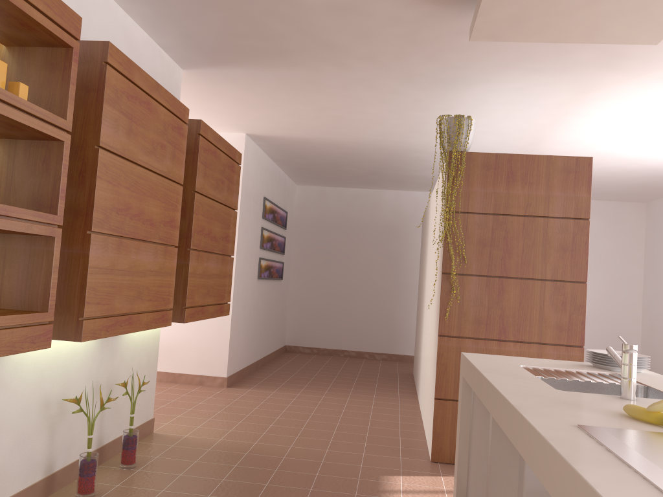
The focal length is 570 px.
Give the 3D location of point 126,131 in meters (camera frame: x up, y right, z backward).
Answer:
(0.51, -0.89, -2.48)

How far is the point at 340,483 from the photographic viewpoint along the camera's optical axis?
124 inches

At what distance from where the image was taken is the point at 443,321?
3.68 meters

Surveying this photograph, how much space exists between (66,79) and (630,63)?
120 inches

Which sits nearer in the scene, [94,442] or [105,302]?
[105,302]

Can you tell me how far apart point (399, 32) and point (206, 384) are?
12.5 feet

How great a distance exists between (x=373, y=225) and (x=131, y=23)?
18.5ft

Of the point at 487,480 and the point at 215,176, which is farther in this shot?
the point at 215,176

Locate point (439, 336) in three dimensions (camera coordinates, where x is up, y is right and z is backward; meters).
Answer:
(-0.56, 0.70, -3.70)

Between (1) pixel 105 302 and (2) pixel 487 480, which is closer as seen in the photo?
(2) pixel 487 480

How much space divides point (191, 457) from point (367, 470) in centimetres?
105

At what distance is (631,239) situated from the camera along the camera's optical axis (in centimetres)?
809

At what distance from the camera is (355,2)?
287cm

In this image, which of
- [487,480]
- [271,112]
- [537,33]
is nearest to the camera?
[487,480]

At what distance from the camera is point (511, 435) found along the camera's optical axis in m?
1.56

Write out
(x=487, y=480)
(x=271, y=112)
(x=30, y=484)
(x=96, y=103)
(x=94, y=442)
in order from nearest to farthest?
(x=487, y=480)
(x=96, y=103)
(x=30, y=484)
(x=94, y=442)
(x=271, y=112)

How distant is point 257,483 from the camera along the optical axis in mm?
3064

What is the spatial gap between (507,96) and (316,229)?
481 cm

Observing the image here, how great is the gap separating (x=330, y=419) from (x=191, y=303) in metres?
1.76

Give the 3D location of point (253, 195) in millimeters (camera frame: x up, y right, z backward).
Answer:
(564, -834, -6141)

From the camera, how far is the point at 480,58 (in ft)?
11.3

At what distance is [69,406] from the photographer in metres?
2.85

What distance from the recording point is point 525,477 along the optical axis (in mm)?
1652
